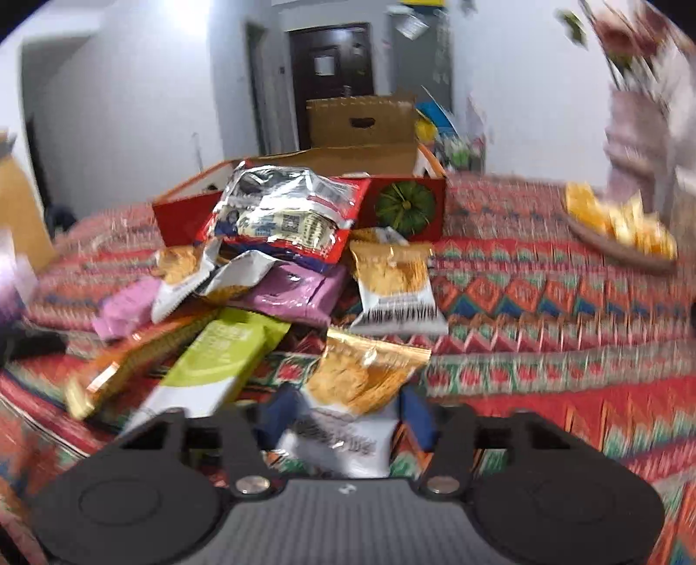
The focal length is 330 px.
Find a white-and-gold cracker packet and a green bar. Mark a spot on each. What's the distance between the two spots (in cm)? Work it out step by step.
White-and-gold cracker packet: pixel (357, 382), depth ≈ 13.1 cm
Green bar: pixel (218, 360), depth ≈ 16.6 cm
Gap in the image plane ≈ 7.5 cm
Depth gap = 16.6 - 13.1 = 3.5 cm
Straight-line distance = √(gap in the image plane² + depth gap²) = √(7.5² + 3.5²) = 8.3 cm
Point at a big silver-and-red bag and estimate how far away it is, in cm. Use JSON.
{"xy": [283, 217], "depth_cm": 23.8}
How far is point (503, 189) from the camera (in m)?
0.451
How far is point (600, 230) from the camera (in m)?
0.268
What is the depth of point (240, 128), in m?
2.544
